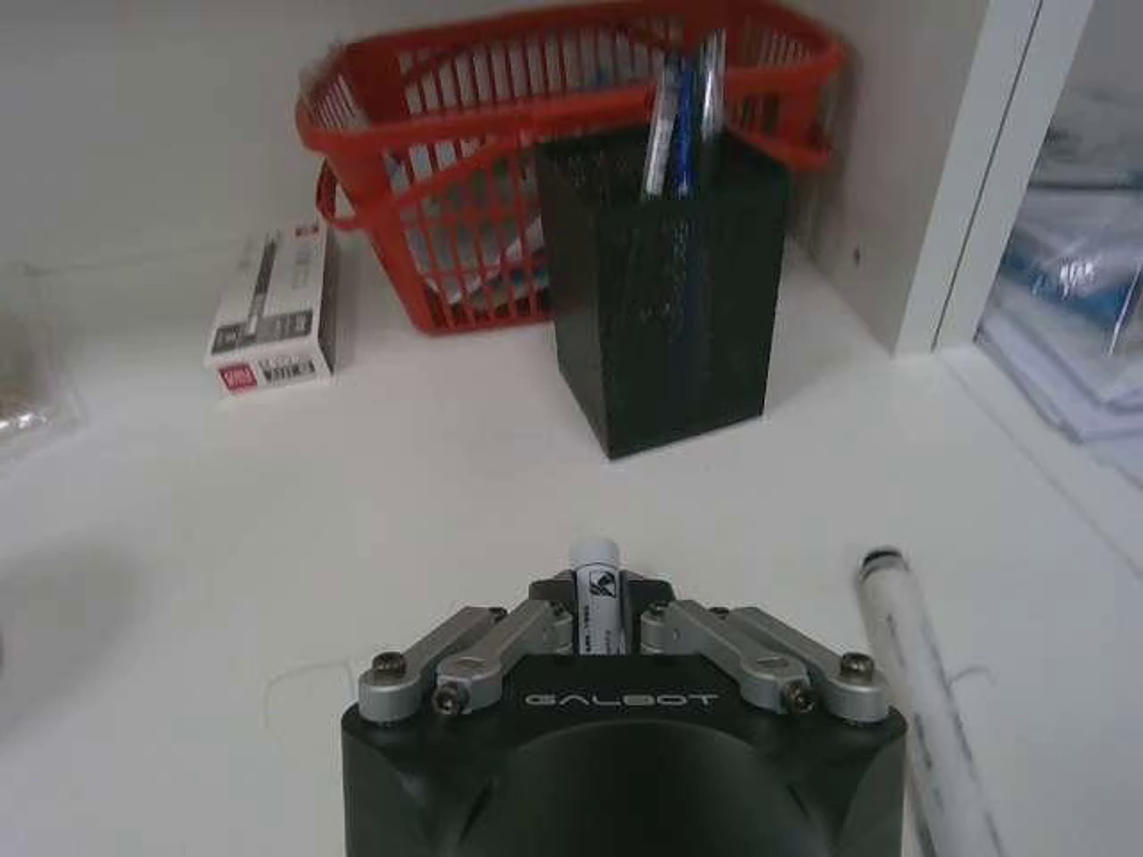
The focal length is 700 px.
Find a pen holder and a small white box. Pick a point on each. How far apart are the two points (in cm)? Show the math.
Pen holder: pixel (670, 304), depth ≈ 24.9 cm
Small white box: pixel (277, 309), depth ≈ 36.7 cm
Gap in the image plane ≈ 18.9 cm
Depth gap = 36.7 - 24.9 = 11.8 cm
Straight-line distance = sqrt(gap in the image plane^2 + depth gap^2) = sqrt(18.9^2 + 11.8^2) = 22.3 cm
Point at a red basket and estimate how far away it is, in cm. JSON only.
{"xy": [468, 179], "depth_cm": 29.7}
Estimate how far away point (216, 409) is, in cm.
34.3
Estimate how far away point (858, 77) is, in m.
0.313
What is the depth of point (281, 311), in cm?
36.5
